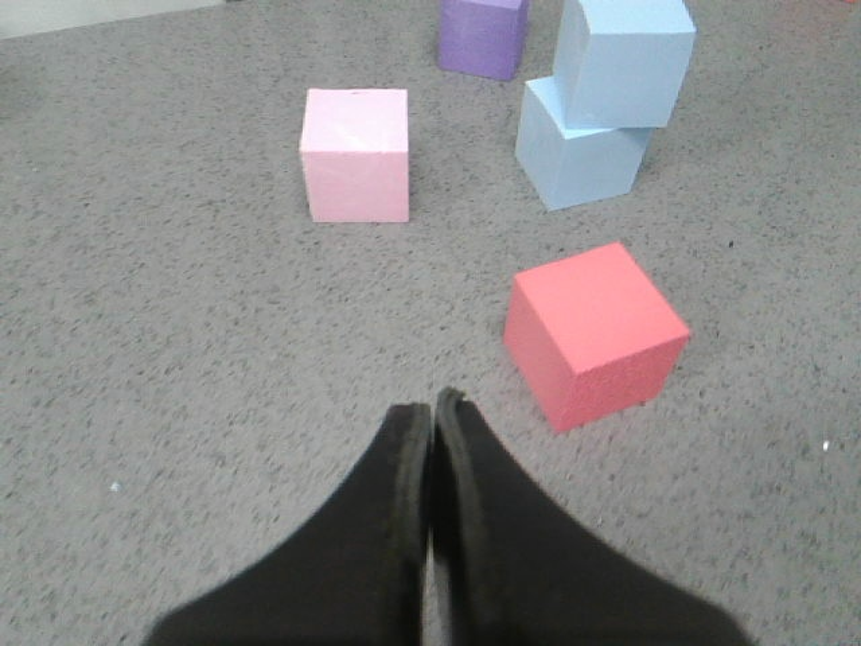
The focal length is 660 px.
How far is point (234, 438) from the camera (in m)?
0.332
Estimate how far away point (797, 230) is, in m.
0.426
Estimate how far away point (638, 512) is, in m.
0.311
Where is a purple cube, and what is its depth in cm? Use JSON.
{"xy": [482, 32], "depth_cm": 49.6}
